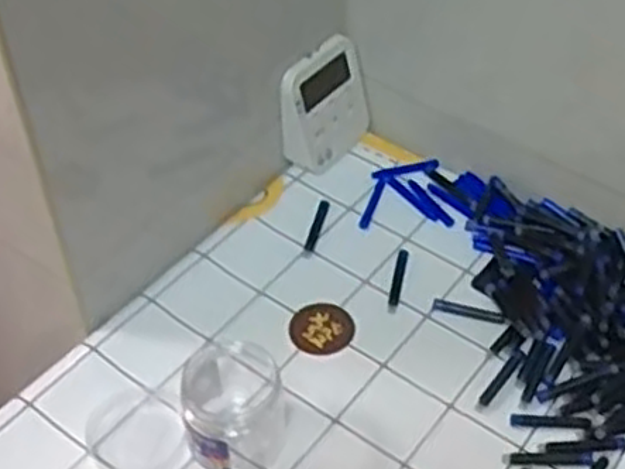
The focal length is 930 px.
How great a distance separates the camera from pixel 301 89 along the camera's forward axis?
653 mm

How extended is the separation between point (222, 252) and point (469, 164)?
19.4 cm

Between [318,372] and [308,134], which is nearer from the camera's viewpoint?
[318,372]

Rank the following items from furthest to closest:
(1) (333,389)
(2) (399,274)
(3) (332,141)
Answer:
(3) (332,141), (2) (399,274), (1) (333,389)

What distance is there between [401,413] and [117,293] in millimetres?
191

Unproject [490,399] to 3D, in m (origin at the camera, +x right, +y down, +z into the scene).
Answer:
(0.105, 0.097, 0.542)

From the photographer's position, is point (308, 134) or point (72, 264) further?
point (308, 134)

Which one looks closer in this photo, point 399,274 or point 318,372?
point 318,372

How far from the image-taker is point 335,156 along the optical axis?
2.279 feet

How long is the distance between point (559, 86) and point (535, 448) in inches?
9.42

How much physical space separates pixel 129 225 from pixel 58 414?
12.5cm

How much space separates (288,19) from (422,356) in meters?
0.24

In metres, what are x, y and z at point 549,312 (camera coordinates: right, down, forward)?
(0.150, 0.049, 0.577)

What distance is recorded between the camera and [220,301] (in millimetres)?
593

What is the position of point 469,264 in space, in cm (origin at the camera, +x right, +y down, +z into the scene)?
(10.5, 2.0, 61.8)

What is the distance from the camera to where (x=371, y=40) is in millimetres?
674

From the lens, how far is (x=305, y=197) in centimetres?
66.6

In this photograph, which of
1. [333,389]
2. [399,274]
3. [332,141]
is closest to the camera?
[333,389]

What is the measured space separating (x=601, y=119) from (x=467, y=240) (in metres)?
0.12

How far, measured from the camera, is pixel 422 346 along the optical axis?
1.876 feet

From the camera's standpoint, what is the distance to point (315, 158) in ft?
2.23

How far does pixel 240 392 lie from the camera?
1.772 feet

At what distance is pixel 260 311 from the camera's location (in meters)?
0.59
